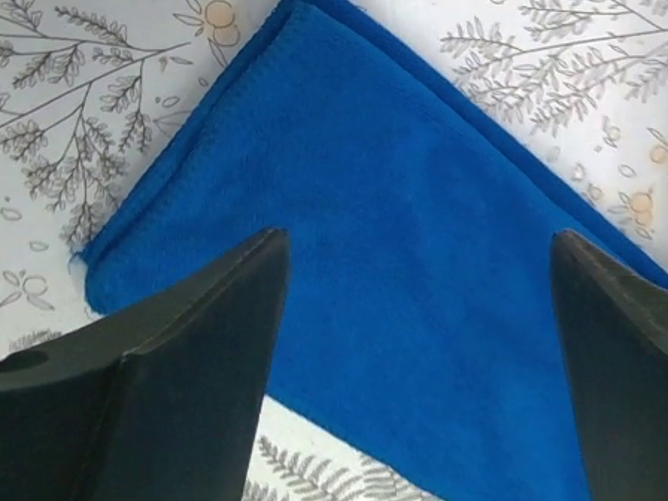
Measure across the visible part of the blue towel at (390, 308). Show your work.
True span ≈ 15.0 cm
Edges: (305, 417), (519, 144)
Apparent span = √((519 − 305)² + (417 − 144)²) = 347 px
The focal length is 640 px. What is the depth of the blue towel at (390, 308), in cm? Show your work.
Distance = focal length × true span / apparent span = 640 × 15.0 / 347 = 27.7 cm
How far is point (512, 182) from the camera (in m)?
0.278
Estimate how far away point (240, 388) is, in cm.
11.3
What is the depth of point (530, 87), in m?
0.275
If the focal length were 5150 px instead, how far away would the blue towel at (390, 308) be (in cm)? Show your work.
Distance = focal length × true span / apparent span = 5150 × 15.0 / 347 = 222.6 cm
